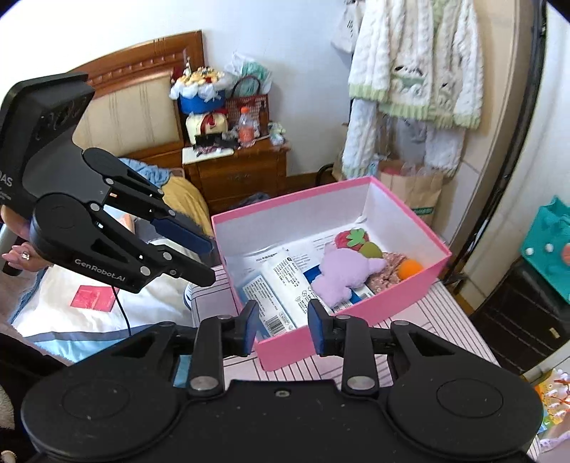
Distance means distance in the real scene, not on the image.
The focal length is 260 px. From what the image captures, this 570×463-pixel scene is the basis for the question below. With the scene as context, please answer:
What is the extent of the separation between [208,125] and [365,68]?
27.86 inches

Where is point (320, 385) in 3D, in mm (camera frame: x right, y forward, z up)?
(9, 56, -32)

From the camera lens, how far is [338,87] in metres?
1.287

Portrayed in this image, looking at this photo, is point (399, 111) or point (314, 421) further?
point (399, 111)

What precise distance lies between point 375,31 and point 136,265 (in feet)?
2.958

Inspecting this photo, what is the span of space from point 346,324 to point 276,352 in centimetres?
20.0

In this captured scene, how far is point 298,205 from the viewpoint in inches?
16.73

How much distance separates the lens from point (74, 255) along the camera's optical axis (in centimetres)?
11.5

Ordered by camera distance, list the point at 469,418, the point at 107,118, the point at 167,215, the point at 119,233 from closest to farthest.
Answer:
the point at 469,418
the point at 119,233
the point at 167,215
the point at 107,118

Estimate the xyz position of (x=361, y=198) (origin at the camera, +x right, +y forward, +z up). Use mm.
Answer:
(147, 475, 92)

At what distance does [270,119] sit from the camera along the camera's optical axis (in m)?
1.346

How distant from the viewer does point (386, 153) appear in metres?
1.414

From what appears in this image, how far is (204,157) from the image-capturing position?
40.36 inches

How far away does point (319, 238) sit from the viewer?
0.490 meters

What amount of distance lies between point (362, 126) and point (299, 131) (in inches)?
25.10

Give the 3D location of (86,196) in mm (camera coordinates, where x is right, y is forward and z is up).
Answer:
(-134, 144, 36)

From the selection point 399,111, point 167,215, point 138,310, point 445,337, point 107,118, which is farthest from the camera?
point 107,118

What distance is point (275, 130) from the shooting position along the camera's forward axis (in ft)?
3.832

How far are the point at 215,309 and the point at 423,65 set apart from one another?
94.9 centimetres

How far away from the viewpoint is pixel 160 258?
167 millimetres

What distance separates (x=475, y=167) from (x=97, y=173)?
1.326 m

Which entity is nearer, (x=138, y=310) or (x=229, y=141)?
(x=138, y=310)
